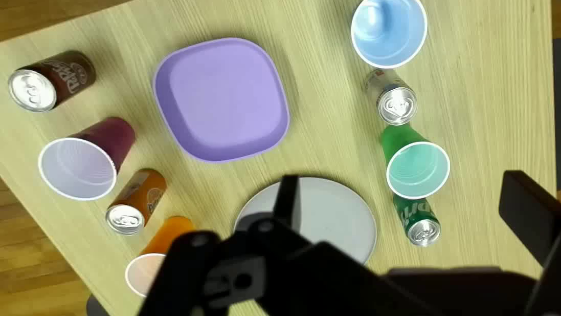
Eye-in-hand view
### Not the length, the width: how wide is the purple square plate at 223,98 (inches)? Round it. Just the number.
7

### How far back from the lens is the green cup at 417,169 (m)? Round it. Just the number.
0.59

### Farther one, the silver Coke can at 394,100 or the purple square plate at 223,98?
purple square plate

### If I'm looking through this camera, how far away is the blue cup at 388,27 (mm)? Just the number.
557

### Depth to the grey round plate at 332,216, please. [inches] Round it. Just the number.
27

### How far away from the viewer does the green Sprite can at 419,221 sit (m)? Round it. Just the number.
0.59

